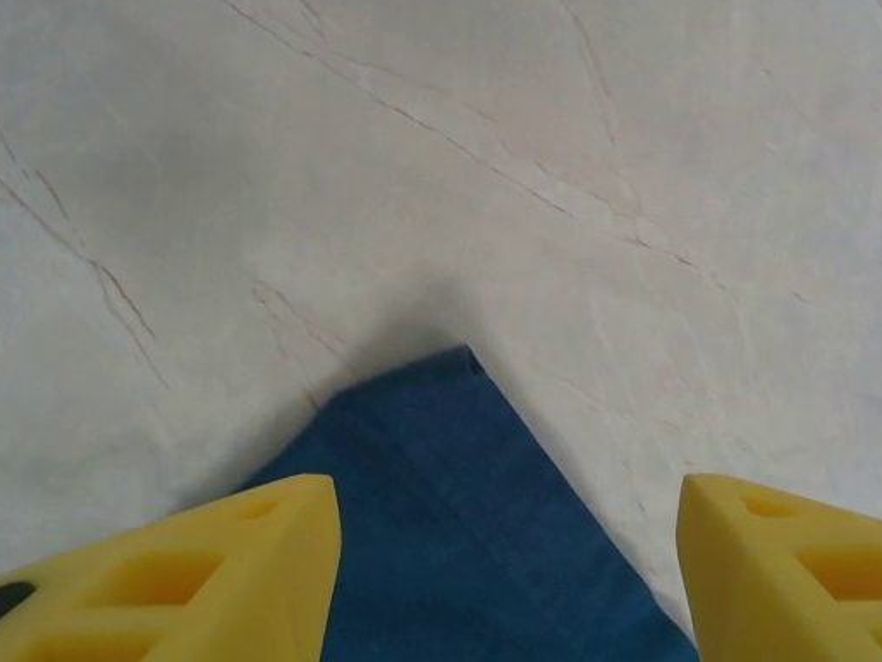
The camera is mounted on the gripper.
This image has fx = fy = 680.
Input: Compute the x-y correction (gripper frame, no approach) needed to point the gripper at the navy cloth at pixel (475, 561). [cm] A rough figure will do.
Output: 1 centimeter left, 6 centimeters down
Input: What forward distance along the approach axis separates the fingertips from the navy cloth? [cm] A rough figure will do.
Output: 4 centimeters
